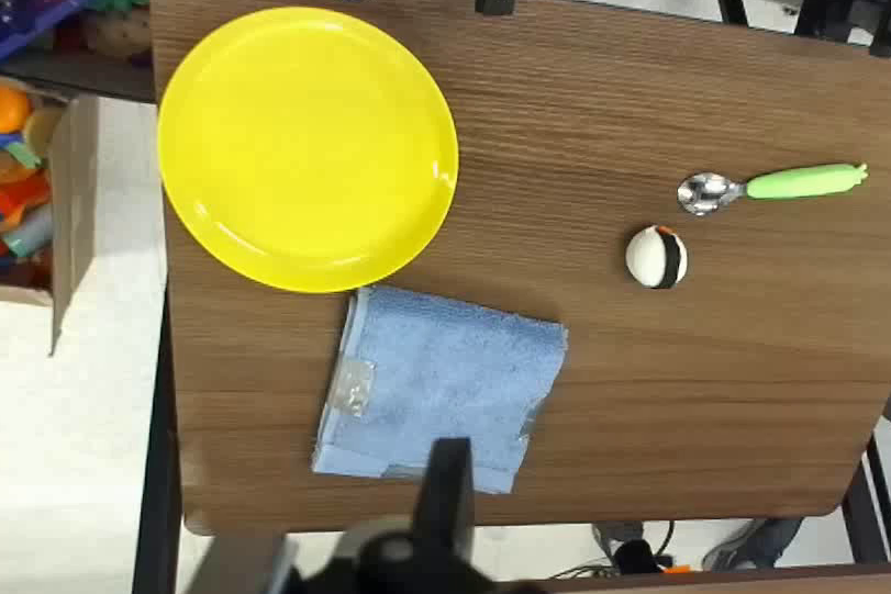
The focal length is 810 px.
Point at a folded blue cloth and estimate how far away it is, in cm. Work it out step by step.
Pixel: (449, 371)
Opposite edges: (333, 374), (534, 420)
Span in the image = sqrt((534 - 333)**2 + (420 - 374)**2) = 206 px
True span ~ 15.9 cm
Distance from the camera = focal length * true span / span in the image = 810 * 15.9 / 206 = 62.5 cm
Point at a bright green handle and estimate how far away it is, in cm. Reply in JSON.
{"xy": [773, 186], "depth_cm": 58.4}
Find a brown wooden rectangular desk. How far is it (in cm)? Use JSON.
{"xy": [773, 348], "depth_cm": 68.8}
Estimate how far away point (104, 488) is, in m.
1.403
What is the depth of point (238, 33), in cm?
45.8
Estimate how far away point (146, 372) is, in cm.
130.2
